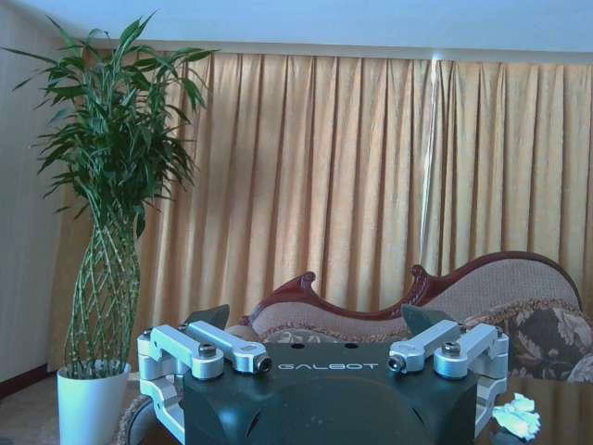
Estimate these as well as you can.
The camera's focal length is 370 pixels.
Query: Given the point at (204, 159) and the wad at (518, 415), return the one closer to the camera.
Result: wad at (518, 415)
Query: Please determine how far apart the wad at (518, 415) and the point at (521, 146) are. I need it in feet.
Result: 8.0
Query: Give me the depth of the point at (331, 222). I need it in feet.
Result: 8.0
